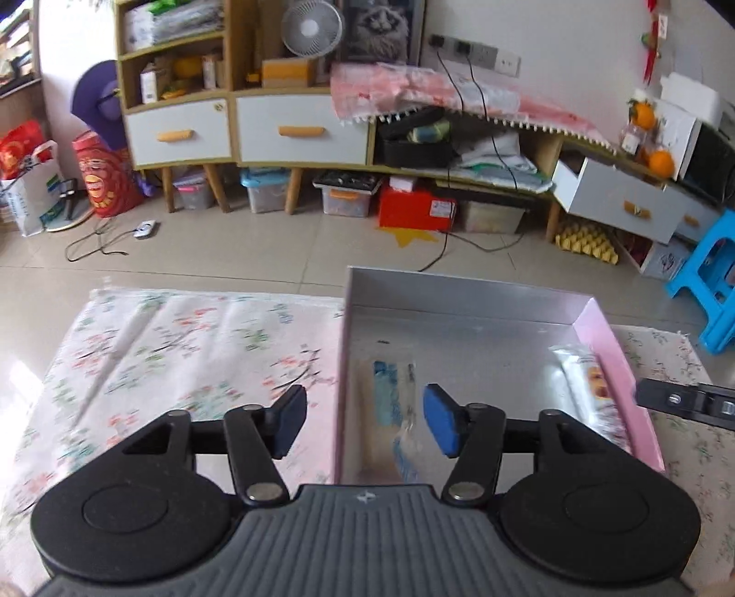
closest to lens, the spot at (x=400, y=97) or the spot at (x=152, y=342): the spot at (x=152, y=342)
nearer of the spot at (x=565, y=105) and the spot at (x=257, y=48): the spot at (x=257, y=48)
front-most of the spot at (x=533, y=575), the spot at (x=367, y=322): the spot at (x=533, y=575)
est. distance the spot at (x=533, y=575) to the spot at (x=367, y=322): 24.2 centimetres
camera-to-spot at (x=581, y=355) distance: 24.1 centimetres
